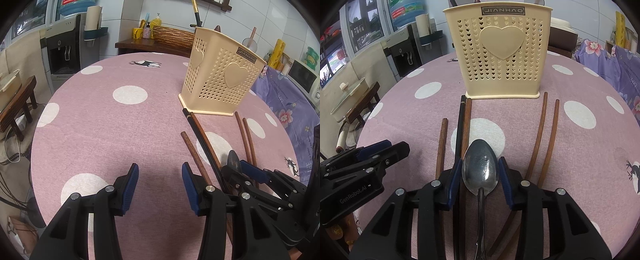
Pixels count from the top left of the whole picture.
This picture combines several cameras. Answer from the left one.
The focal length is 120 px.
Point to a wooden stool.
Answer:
(14,104)

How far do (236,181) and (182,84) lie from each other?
0.27 meters

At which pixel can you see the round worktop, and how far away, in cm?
[124,128], 17.5 cm

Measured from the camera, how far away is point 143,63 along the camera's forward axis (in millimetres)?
357

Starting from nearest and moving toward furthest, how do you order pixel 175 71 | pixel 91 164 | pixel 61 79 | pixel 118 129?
pixel 91 164 → pixel 118 129 → pixel 175 71 → pixel 61 79

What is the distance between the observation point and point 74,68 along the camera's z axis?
0.56m

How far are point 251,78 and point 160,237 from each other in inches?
11.26

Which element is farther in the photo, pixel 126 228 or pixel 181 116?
pixel 181 116

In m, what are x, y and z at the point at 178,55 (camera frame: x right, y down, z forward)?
(0.089, -0.385, 0.511)

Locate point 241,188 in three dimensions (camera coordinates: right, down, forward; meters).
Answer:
(0.087, 0.059, 0.101)

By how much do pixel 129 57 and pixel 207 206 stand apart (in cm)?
49.1

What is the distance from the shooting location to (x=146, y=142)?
16.6 centimetres

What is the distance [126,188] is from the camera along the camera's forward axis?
0.08 metres

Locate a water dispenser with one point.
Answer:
(61, 50)

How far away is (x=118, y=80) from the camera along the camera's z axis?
26.3 centimetres

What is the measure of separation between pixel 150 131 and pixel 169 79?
0.638 ft

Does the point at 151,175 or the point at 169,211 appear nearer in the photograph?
the point at 169,211

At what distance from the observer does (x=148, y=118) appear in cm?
19.7

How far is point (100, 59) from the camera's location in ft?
2.51

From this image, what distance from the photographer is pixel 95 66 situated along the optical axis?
310mm
